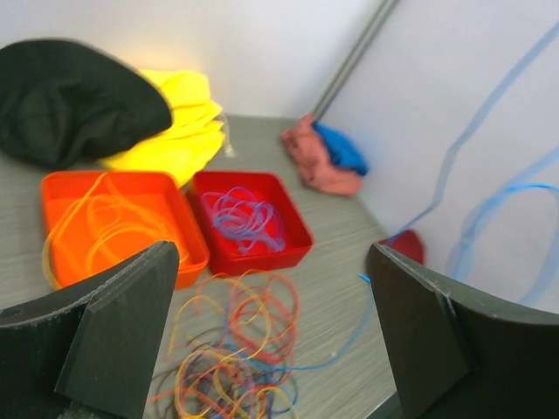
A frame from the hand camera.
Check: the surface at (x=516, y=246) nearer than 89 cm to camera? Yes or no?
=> Yes.
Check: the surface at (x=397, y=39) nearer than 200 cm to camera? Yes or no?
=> Yes.
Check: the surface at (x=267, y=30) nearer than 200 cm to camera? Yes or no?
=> Yes.
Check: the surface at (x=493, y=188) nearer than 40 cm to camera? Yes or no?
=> No.
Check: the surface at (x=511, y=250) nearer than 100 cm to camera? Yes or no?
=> Yes.
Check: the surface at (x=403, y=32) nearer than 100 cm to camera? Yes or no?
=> Yes.
